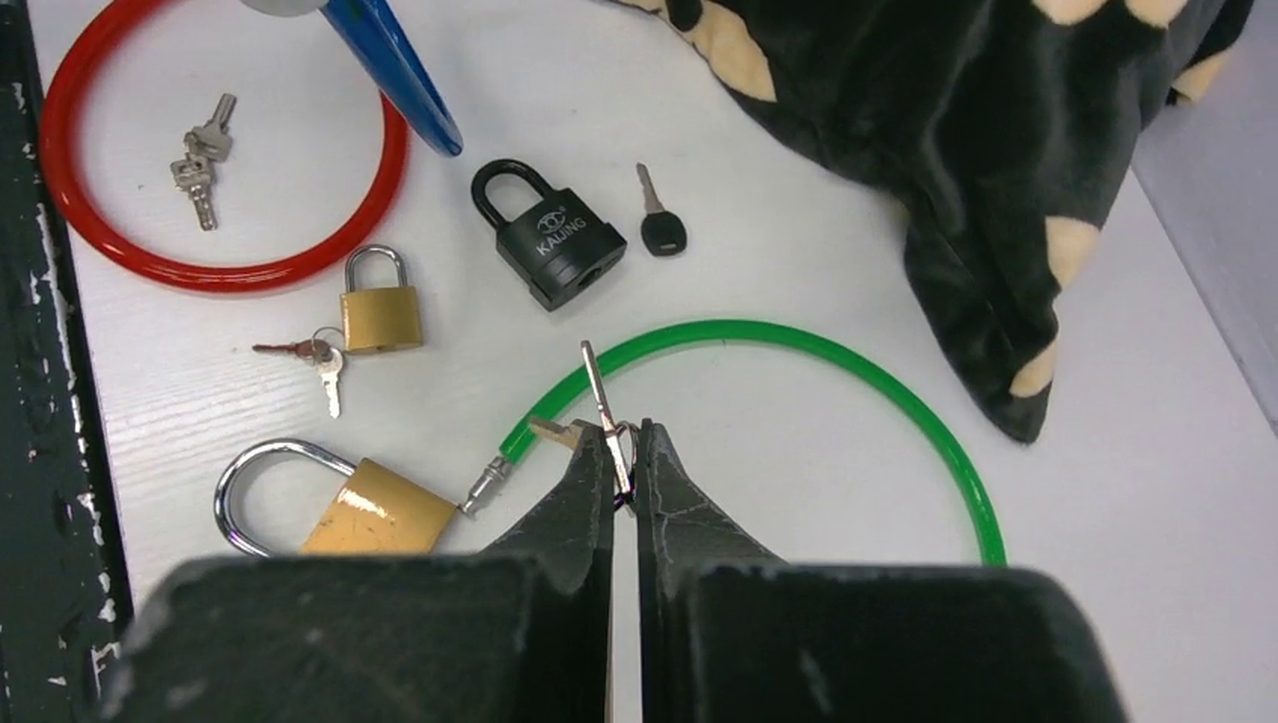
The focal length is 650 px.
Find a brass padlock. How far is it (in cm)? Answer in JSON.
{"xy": [379, 309], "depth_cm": 32.7}
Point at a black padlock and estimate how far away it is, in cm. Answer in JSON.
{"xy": [561, 247], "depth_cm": 34.4}
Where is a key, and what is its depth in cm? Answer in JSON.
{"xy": [205, 139], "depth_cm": 33.8}
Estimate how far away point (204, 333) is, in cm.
31.6
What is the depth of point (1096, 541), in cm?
40.9
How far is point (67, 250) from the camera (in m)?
0.315
